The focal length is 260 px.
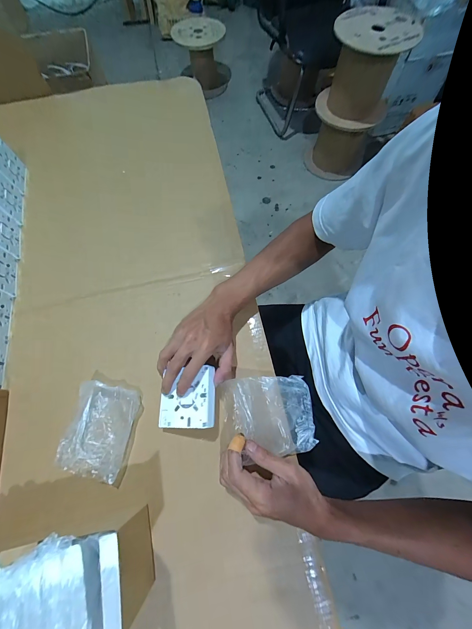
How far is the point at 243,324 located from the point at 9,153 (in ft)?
2.089

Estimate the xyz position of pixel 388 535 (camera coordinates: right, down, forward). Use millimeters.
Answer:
(180, 262, 314)

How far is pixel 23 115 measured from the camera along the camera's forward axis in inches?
28.90

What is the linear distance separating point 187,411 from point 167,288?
0.231 m

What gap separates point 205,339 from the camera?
37.7cm

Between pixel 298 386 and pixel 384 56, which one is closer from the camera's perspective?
pixel 298 386

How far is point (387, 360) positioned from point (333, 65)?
6.685 feet

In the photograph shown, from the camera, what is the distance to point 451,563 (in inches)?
11.95

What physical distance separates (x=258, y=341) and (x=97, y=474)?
31.2 centimetres

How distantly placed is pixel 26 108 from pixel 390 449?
46.17 inches

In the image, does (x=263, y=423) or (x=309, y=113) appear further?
(x=309, y=113)

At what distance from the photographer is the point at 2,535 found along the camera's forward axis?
0.375 meters

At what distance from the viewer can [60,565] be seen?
280mm

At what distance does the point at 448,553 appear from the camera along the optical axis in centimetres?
30.4

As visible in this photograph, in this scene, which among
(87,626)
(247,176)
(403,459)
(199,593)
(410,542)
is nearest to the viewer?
(87,626)

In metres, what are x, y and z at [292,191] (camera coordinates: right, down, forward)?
(0.335, -0.731, 1.564)

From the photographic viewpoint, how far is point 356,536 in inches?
12.47

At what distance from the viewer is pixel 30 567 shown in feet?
0.905

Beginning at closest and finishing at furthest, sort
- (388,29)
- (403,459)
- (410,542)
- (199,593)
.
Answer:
(410,542)
(199,593)
(403,459)
(388,29)

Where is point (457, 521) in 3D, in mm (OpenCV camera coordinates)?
(266, 248, 319)

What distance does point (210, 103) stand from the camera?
6.081 ft

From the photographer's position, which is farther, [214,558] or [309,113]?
[309,113]

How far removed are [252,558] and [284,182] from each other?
5.539 feet
